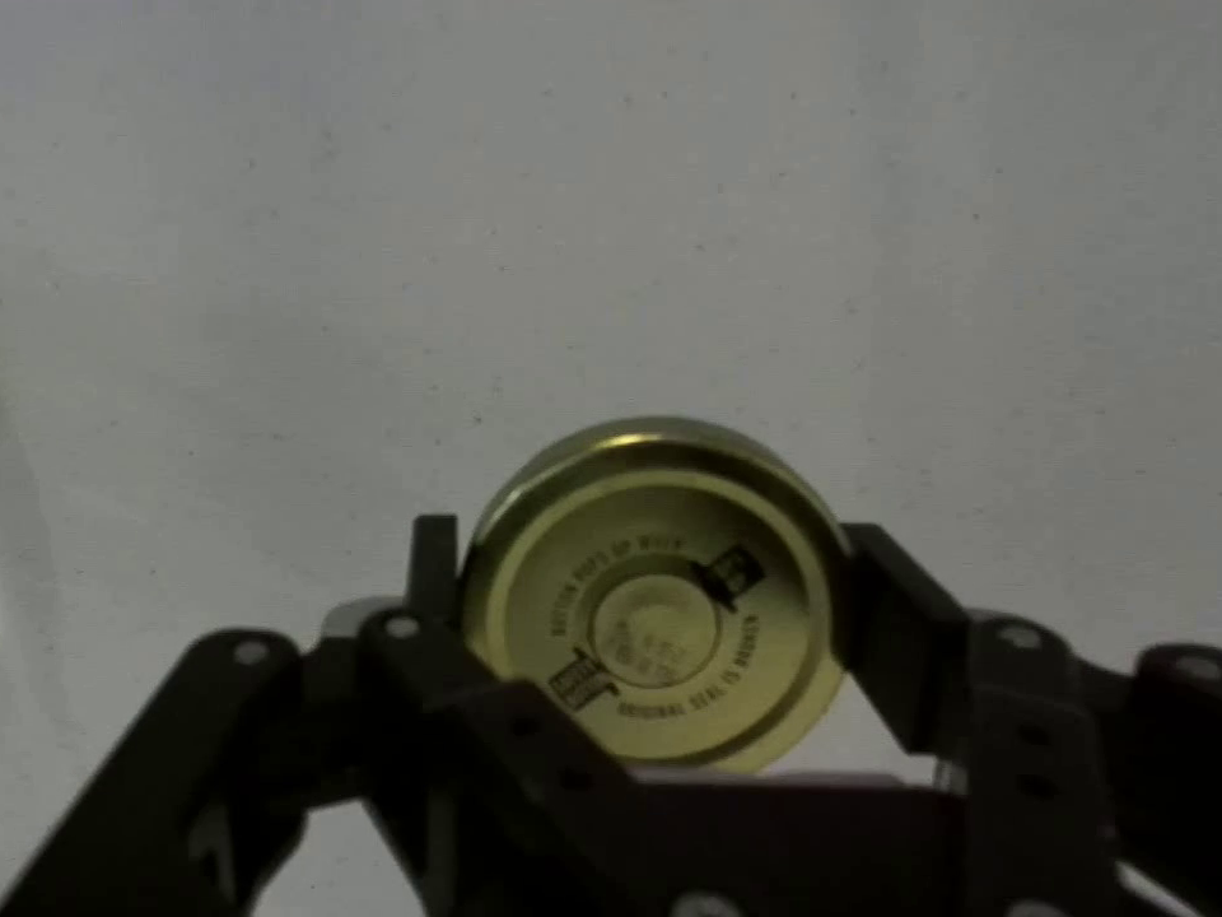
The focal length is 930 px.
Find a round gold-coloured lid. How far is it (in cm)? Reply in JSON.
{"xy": [656, 555], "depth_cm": 14.7}
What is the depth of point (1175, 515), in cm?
24.8
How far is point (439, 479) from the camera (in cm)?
25.0
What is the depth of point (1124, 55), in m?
0.216
